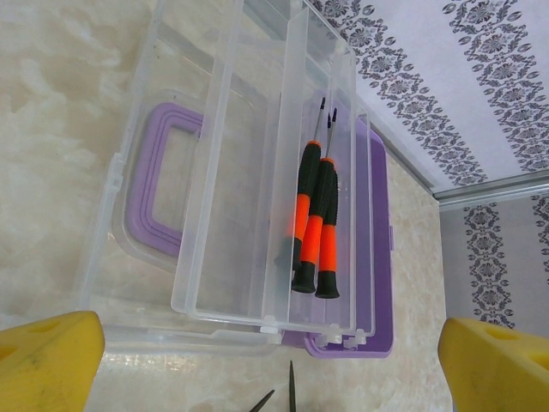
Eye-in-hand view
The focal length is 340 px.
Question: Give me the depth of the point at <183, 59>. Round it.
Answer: Estimated at 32 cm.

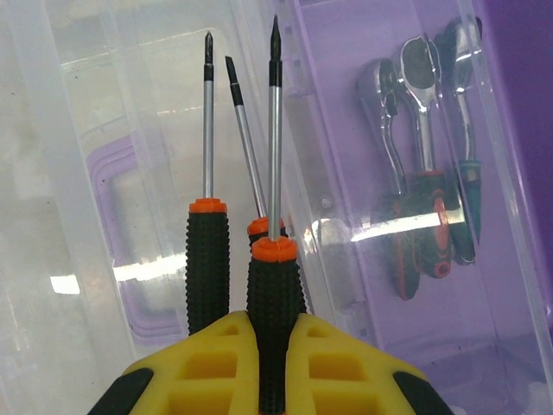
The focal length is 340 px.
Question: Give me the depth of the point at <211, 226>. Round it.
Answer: Estimated at 9 cm.

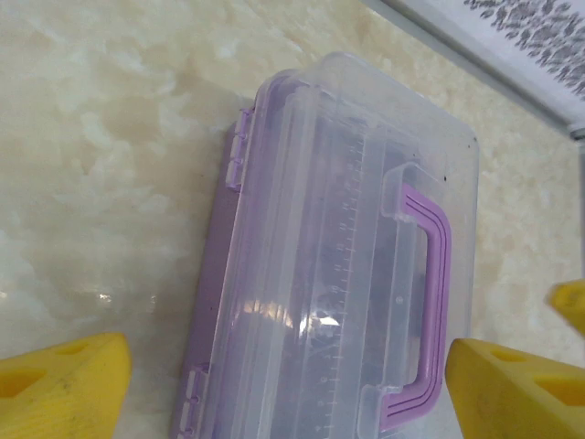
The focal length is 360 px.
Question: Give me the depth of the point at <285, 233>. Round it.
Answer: Estimated at 17 cm.

